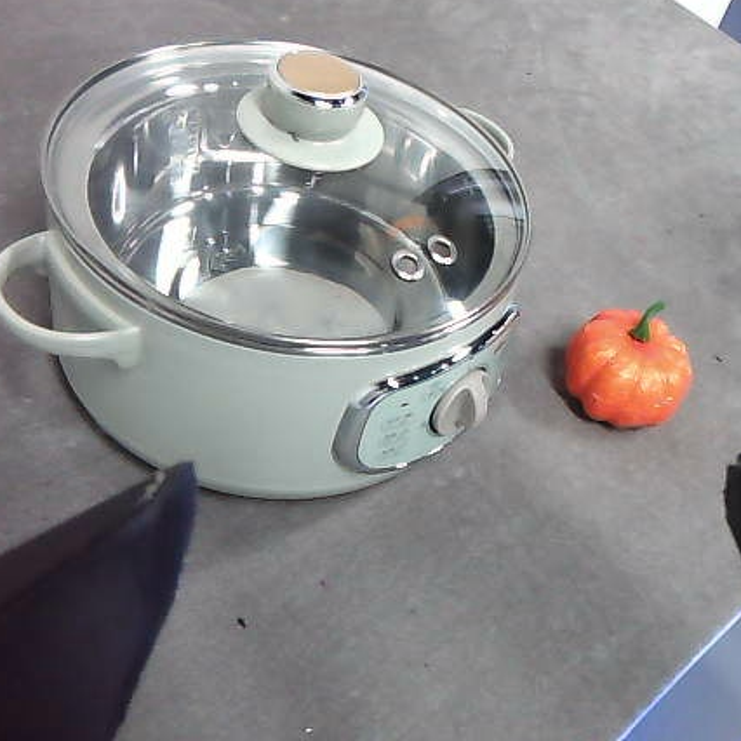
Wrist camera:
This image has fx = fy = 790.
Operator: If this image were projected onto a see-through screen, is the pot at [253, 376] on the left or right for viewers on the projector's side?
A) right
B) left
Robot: B
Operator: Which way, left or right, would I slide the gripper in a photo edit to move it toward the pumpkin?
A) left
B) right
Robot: B
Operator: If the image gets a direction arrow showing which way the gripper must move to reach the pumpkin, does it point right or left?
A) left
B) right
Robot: B
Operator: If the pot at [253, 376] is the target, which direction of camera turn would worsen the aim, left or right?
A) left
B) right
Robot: B
